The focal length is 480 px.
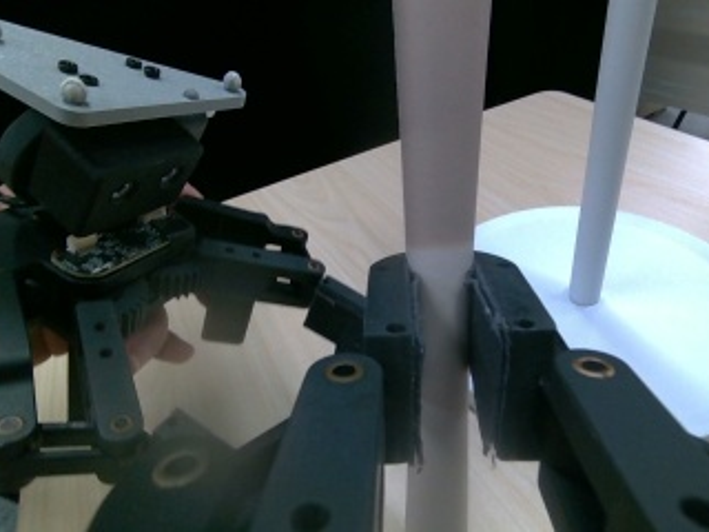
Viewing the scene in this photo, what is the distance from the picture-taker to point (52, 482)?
0.892 feet

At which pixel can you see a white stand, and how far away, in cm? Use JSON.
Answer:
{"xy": [617, 145], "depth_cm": 22.4}

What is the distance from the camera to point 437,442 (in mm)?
92

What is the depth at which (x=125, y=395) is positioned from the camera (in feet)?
0.43

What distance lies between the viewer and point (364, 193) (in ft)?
1.53

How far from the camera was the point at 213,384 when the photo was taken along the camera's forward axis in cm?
30.8

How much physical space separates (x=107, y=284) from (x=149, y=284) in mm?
19

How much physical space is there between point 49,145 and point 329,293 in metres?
0.10

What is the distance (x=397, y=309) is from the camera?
3.17 inches

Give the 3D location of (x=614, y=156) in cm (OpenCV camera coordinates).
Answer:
(12.9, -5.4, 22.8)

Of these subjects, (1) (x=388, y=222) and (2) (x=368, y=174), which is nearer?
(1) (x=388, y=222)

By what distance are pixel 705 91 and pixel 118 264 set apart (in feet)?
5.25

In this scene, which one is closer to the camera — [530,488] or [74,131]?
[74,131]

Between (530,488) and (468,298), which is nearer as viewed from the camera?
(468,298)

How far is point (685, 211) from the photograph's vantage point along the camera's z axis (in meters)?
0.36

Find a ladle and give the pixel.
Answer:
(437, 167)

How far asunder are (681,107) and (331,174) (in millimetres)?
1343

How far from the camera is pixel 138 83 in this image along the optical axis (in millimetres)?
165

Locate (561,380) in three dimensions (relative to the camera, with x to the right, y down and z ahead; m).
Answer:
(0.029, 0.016, 0.064)

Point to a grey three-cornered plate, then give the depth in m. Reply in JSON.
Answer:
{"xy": [63, 58], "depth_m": 0.159}
